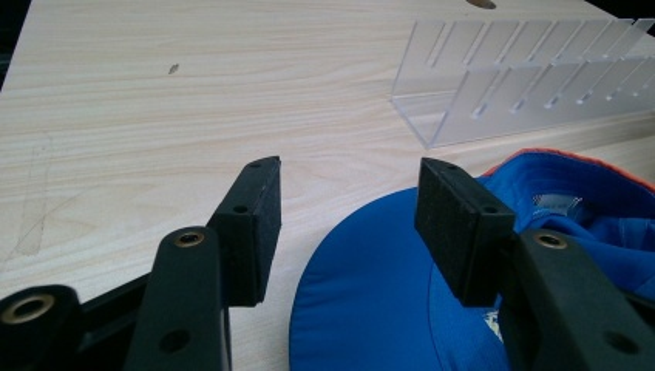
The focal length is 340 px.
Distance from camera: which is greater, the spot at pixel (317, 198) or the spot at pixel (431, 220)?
the spot at pixel (317, 198)
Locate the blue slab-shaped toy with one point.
not in frame
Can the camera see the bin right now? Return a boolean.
false
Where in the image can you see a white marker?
not visible
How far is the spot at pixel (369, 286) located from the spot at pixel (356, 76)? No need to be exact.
21 cm
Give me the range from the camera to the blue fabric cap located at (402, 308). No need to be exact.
16 cm
